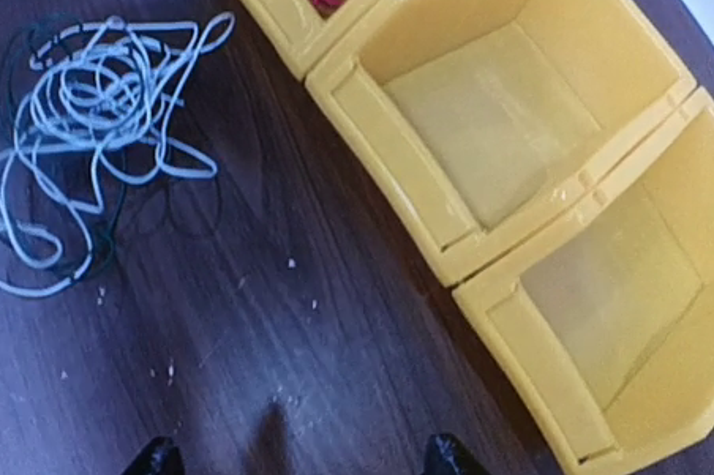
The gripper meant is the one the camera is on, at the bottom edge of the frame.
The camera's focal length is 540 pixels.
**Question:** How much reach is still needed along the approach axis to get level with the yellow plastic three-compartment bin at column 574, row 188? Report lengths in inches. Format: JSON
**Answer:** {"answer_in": 4.6}

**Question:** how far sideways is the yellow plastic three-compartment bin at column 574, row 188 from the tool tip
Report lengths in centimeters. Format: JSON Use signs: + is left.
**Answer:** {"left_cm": -11.0}

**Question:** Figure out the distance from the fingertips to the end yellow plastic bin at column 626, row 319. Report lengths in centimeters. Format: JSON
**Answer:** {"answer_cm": 25.1}

